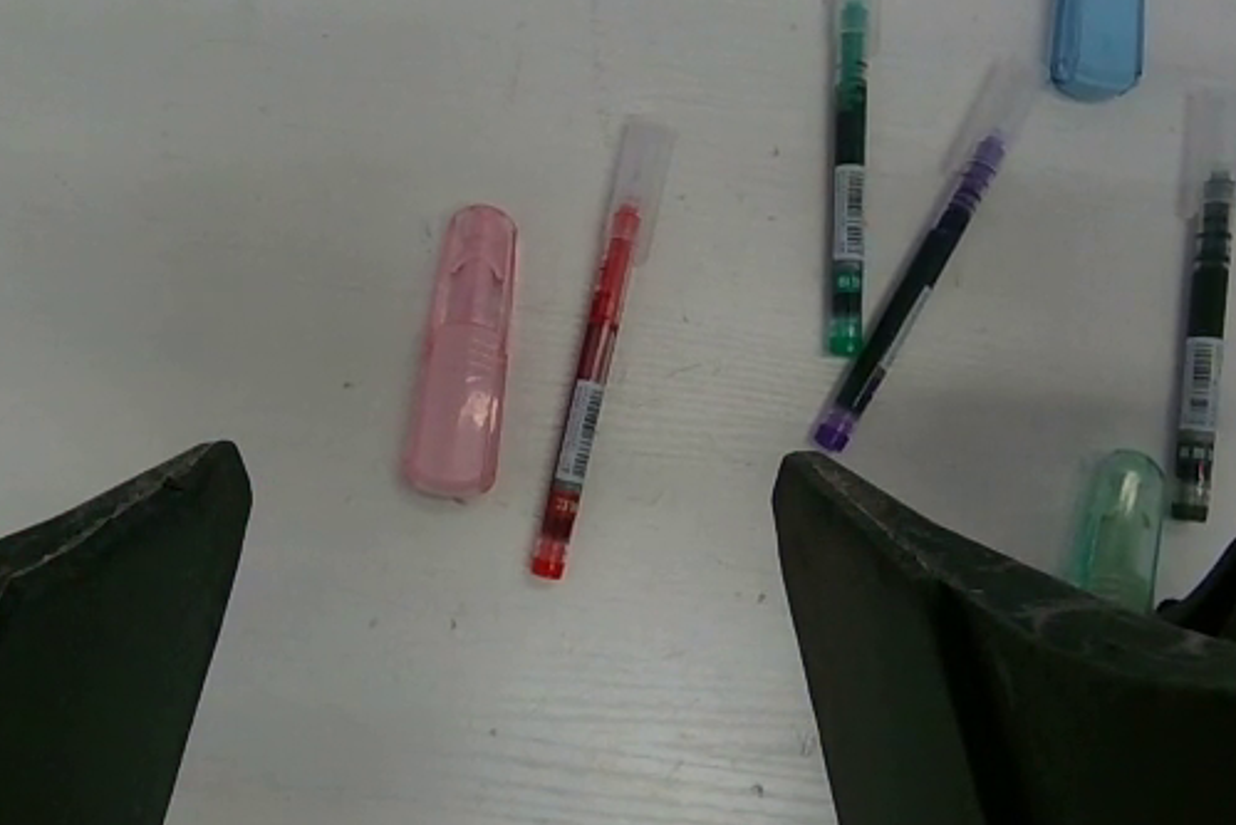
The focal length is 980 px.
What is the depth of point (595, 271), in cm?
29.7
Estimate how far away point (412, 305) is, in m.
0.29
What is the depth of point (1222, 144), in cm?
31.8
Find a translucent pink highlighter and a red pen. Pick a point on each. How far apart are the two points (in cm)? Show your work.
Translucent pink highlighter: at (452, 449), depth ≈ 27.5 cm
Red pen: at (645, 142), depth ≈ 30.0 cm
Offset in the image plane ≈ 10.8 cm
Depth offset = 30.0 − 27.5 = 2.5 cm
Distance = √(offset in the image plane² + depth offset²) = √(10.8² + 2.5²) = 11.1 cm
